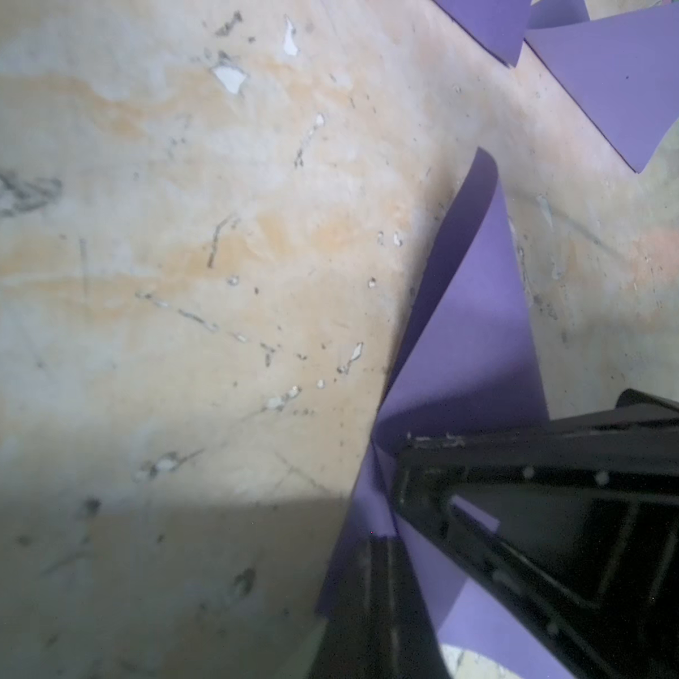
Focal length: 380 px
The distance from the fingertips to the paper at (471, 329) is 6 centimetres.
